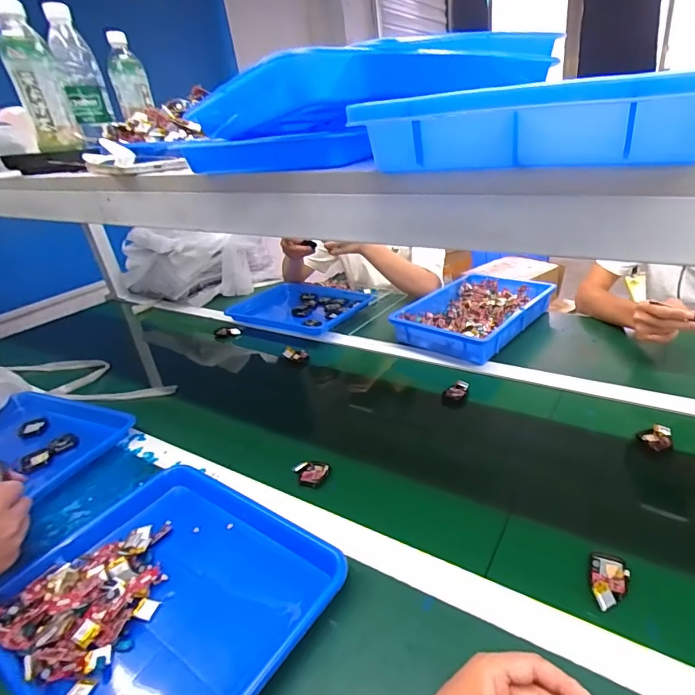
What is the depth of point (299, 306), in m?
1.178
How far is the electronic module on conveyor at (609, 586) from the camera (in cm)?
45.7
